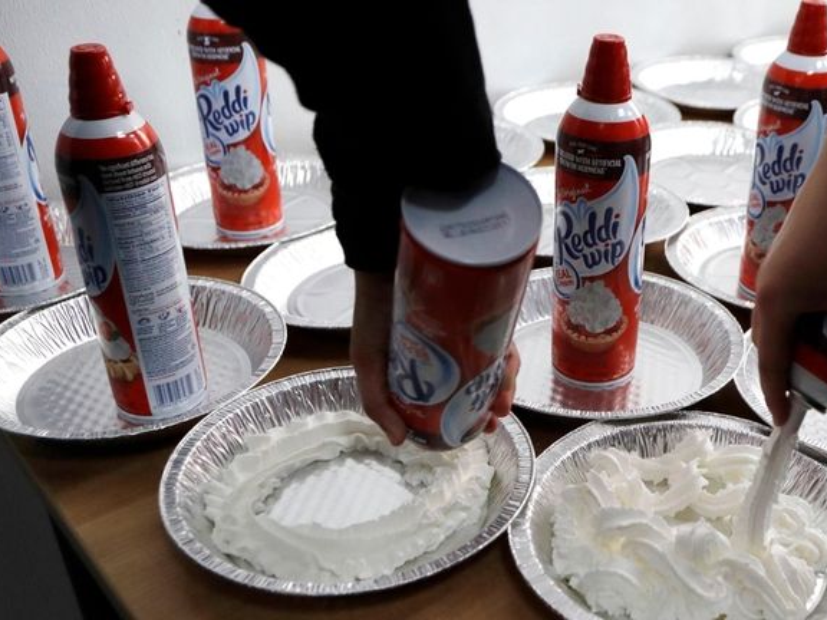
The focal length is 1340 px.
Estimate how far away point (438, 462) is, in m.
0.84
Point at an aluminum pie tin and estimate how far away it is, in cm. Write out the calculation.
Location: (300, 405)
Endpoints: (162, 474), (527, 494)
Size in pixels = √((527 − 162)² + (494 − 474)²) = 366 px
Physical size ≈ 22.7 cm
Depth = focal length × physical size / size in pixels = 1340 × 22.7 / 366 = 83.1 cm
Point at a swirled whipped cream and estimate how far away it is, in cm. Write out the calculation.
Location: (343, 503)
Endpoints: (206, 508), (487, 488)
Size in pixels = √((487 − 206)² + (508 − 488)²) = 282 px
Physical size ≈ 17.1 cm
Depth = focal length × physical size / size in pixels = 1340 × 17.1 / 282 = 81.3 cm
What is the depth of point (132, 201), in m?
0.80
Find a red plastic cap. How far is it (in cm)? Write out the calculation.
Location: (95, 85)
Endpoints: (81, 45), (106, 118)
Size in pixels = √((106 − 81)² + (118 − 45)²) = 77 px
Physical size ≈ 4.5 cm
Depth = focal length × physical size / size in pixels = 1340 × 4.5 / 77 = 78.3 cm
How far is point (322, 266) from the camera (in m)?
1.11
